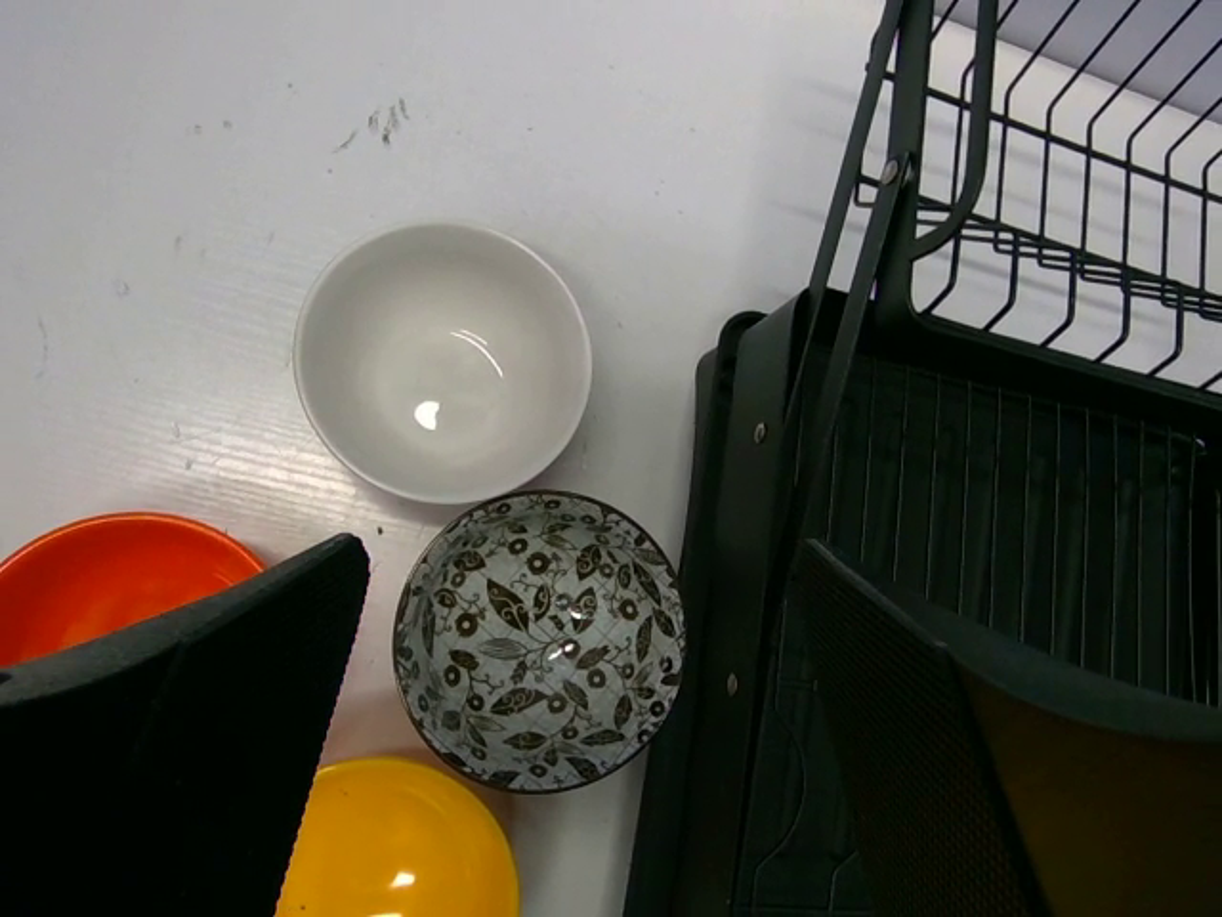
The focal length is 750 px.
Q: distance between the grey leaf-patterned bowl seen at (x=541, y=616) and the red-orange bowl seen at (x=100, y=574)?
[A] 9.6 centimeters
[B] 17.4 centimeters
[B] 17.4 centimeters
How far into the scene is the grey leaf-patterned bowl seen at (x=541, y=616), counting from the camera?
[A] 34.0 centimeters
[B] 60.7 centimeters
[A] 34.0 centimeters
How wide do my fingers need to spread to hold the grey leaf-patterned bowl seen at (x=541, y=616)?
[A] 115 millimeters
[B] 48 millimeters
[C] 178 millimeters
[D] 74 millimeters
[A] 115 millimeters
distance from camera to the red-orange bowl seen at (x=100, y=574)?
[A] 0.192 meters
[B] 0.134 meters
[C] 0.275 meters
[C] 0.275 meters
